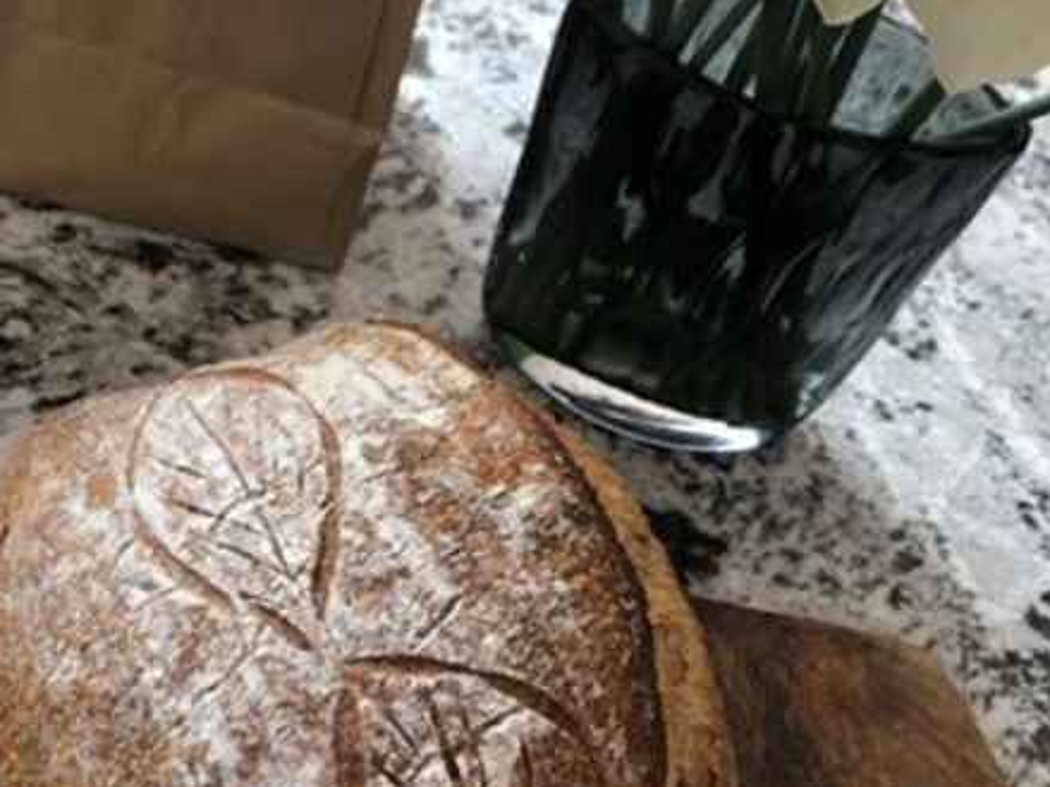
- the dark green glass vase at (716, 233) depth (from camera): 822 mm
- the dark green glass vase at (716, 233) / the sourdough bread loaf at (357, 752) distance: 237 mm
